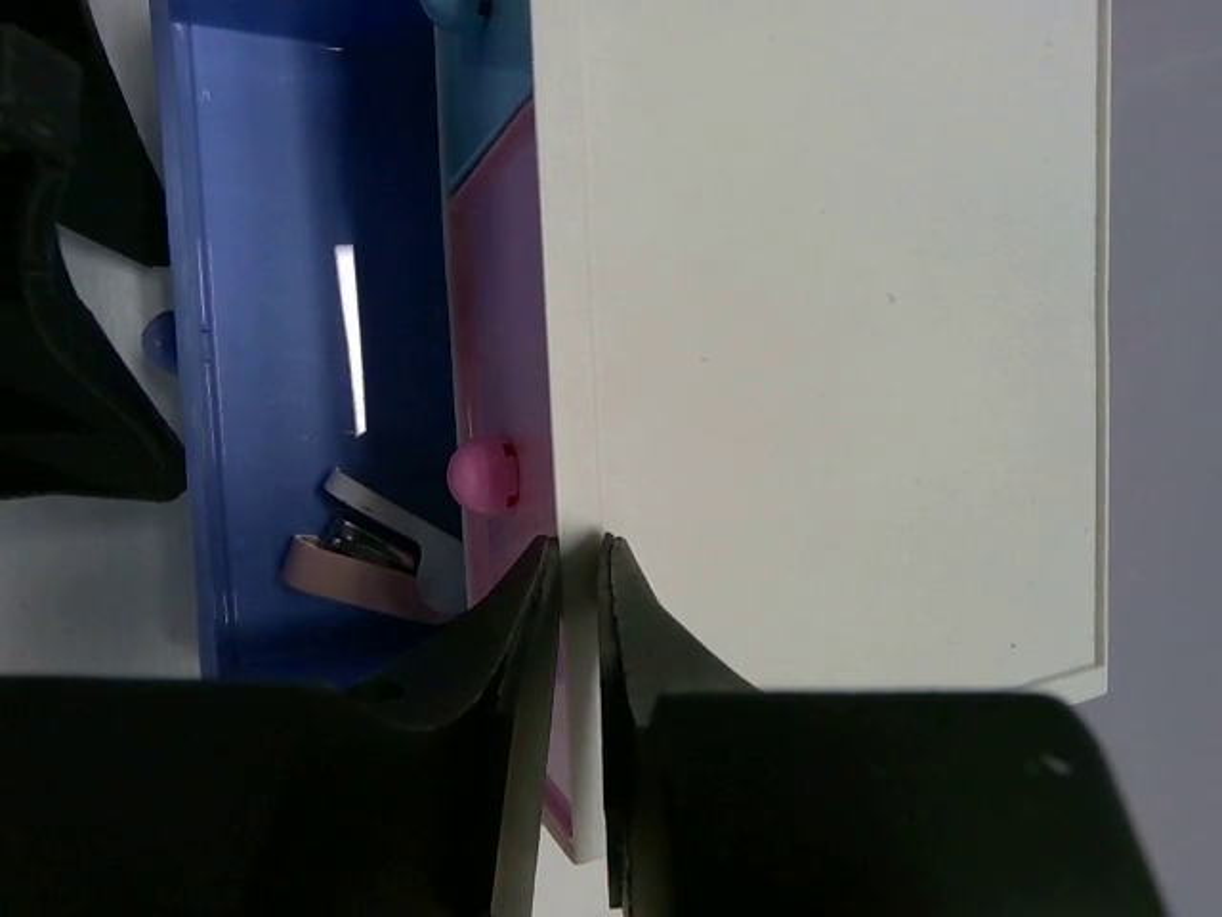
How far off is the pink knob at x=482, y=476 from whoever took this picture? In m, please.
0.170
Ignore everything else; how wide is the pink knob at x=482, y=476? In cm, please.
1.7
